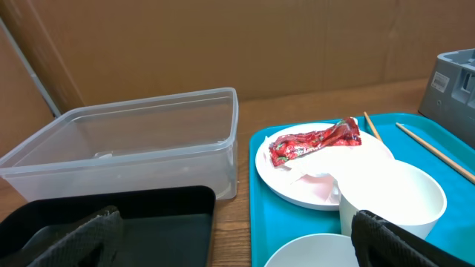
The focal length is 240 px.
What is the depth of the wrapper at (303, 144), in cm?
35.0
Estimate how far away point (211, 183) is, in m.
0.304
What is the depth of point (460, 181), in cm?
29.9
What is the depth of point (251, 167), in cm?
36.7
